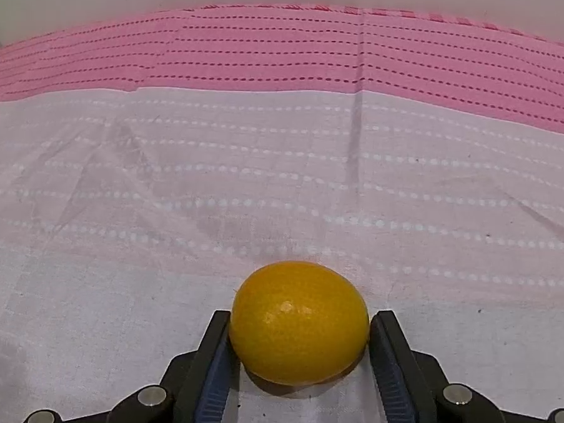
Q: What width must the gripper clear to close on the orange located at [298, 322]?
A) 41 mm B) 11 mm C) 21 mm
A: A
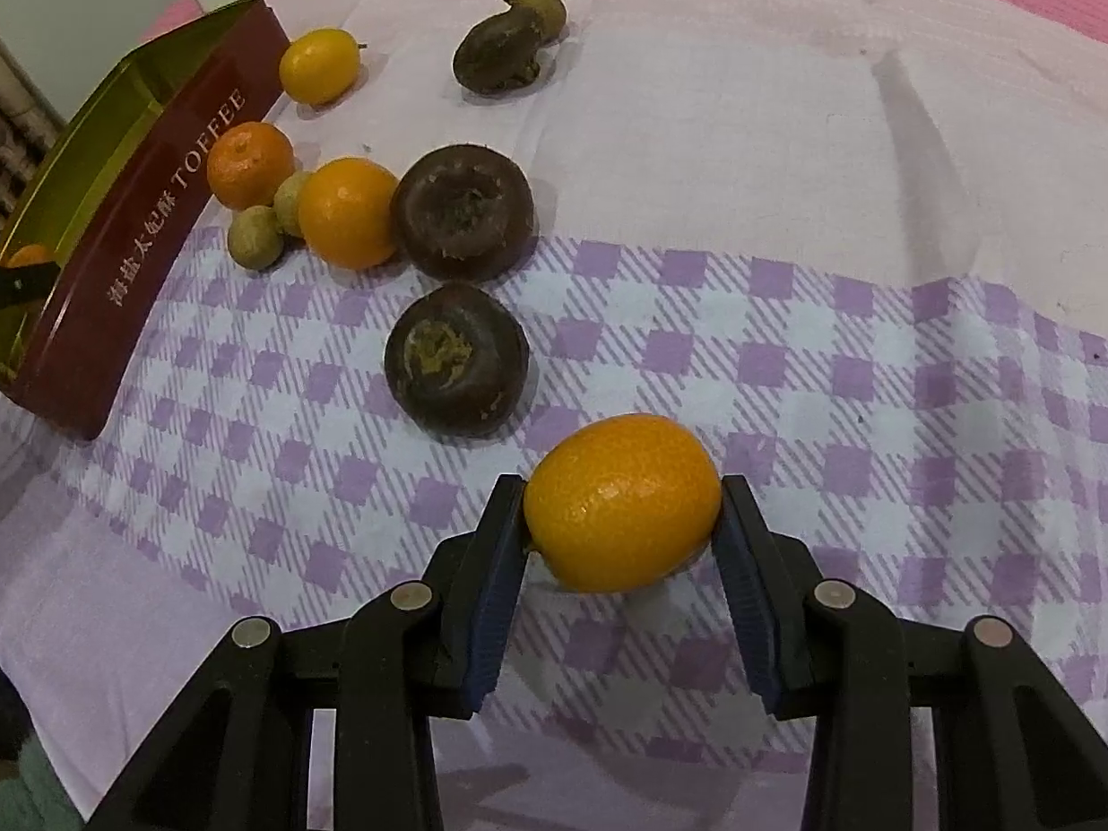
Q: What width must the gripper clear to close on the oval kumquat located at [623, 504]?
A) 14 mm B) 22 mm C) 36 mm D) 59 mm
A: C
